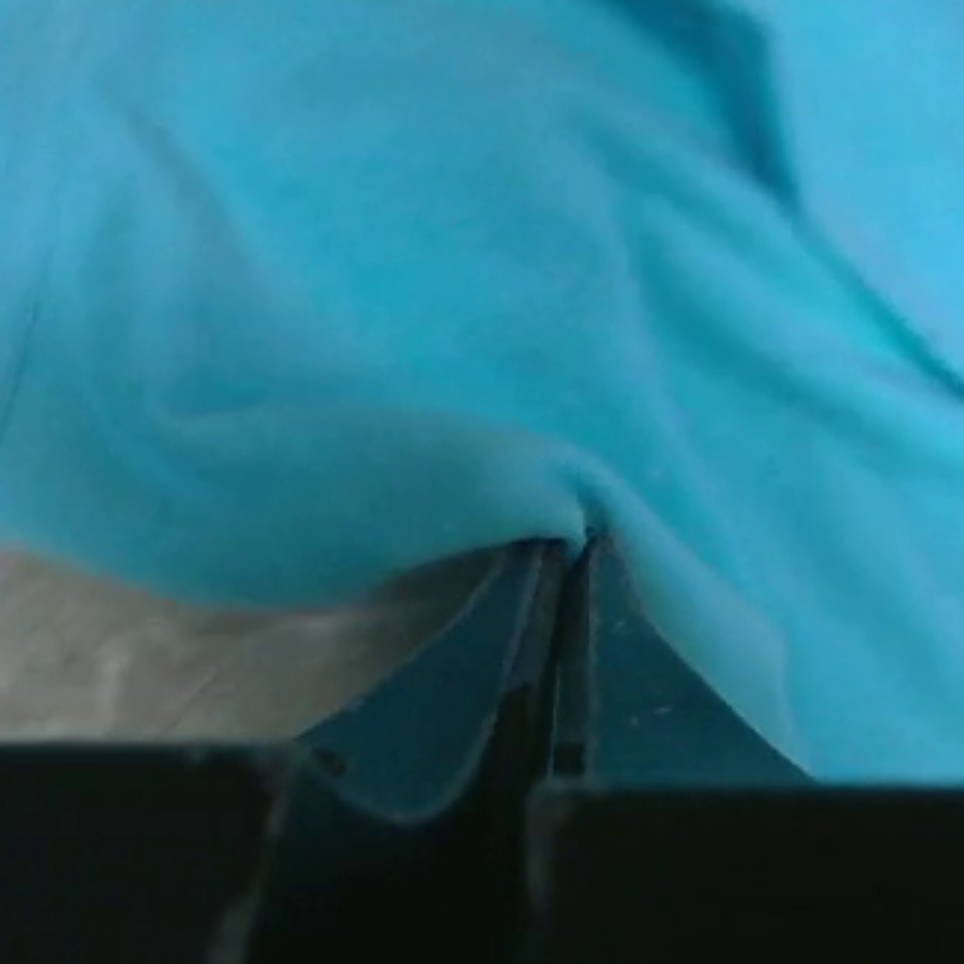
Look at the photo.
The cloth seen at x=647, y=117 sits 0.076 meters from the gripper's fingertips.
